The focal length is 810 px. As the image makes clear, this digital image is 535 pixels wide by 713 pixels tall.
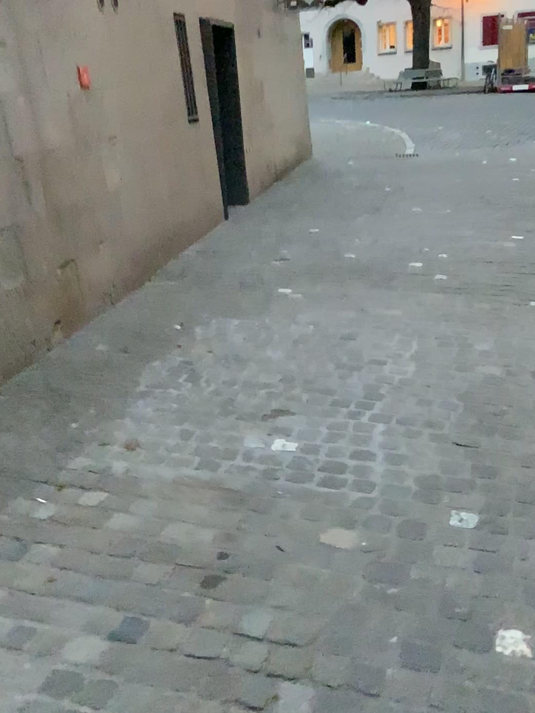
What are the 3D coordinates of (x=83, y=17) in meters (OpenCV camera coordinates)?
(-1.11, -2.06, 4.83)

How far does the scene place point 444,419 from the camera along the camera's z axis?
3.21 m

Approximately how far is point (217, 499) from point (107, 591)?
0.56m

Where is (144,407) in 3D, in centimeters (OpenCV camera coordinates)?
(-51, 21, 341)

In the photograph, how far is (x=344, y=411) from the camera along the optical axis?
10.8 feet

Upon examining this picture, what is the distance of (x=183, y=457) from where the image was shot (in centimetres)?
297

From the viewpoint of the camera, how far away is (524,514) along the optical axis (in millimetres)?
2519

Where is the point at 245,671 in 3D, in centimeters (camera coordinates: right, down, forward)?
(-5, 73, 191)

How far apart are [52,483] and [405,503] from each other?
1.19 meters

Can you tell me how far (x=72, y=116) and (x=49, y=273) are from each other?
3.25 ft

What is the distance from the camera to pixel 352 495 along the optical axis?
2663mm

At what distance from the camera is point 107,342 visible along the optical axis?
4261 mm

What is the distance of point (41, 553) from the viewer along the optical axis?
7.85 feet

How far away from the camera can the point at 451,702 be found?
1.80 meters

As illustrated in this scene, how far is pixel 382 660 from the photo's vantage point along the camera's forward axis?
1.93 metres

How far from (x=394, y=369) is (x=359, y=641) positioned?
6.20 ft

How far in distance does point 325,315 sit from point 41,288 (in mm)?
1535
